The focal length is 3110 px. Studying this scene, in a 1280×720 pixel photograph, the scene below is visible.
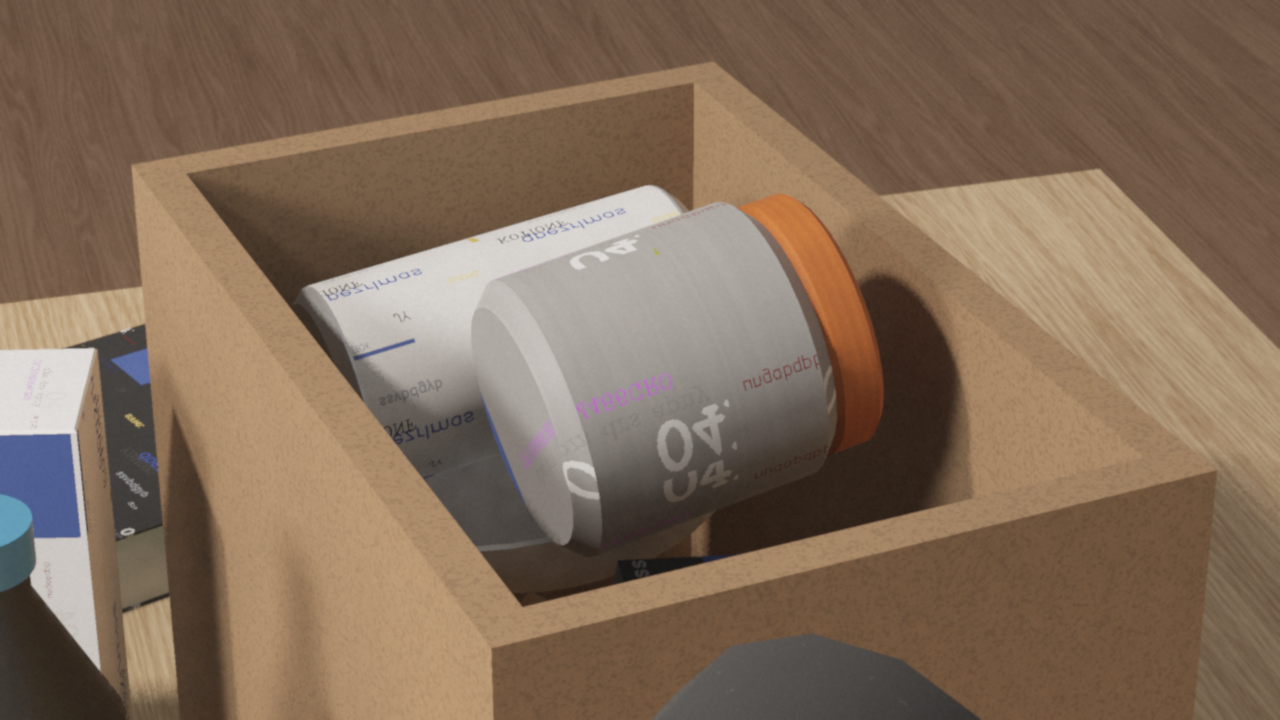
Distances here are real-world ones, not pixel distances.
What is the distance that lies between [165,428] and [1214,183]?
83.61 inches

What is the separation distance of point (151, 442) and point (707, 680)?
726 millimetres

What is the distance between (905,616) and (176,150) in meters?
2.366

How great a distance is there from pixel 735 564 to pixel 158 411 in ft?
0.994

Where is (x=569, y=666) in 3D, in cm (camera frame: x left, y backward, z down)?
(1.7, -73.5, 7.2)

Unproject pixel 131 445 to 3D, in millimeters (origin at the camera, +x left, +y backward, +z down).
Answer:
(195, -1191, 33)

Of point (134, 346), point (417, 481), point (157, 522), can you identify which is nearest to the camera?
point (417, 481)

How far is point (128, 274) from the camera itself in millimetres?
2821

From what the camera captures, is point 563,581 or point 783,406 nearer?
point 783,406

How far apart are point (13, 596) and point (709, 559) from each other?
20.4 centimetres

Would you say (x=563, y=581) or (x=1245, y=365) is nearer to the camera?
(x=563, y=581)

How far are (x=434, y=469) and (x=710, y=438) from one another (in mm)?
118

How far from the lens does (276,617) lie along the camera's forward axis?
2.978 feet

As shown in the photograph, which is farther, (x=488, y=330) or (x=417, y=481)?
(x=488, y=330)

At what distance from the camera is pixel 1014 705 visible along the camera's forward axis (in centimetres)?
80.1

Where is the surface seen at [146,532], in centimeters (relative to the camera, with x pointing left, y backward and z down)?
(18.1, -113.8, 6.3)

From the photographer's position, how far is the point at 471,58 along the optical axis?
3272 mm

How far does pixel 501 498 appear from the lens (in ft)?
3.272

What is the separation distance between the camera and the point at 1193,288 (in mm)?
1378

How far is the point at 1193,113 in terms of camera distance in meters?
3.138

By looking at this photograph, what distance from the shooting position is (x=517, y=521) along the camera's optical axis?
983 millimetres

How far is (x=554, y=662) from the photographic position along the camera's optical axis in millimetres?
733

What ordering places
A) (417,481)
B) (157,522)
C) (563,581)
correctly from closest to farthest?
1. (417,481)
2. (563,581)
3. (157,522)
